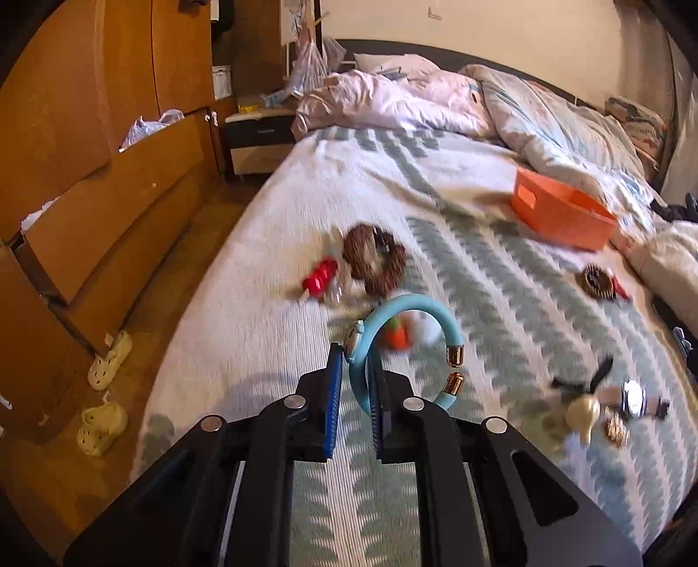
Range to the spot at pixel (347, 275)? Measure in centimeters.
Approx. 24.6 centimeters

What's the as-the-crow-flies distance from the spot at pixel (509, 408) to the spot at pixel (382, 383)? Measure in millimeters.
Approx. 156 millimeters

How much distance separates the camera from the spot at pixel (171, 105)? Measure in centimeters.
Approx. 78.2 centimeters

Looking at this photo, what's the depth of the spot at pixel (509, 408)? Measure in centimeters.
Approx. 17.0 centimeters

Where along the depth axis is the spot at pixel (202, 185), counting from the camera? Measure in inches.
Approx. 47.3 inches

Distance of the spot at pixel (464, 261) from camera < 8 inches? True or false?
False

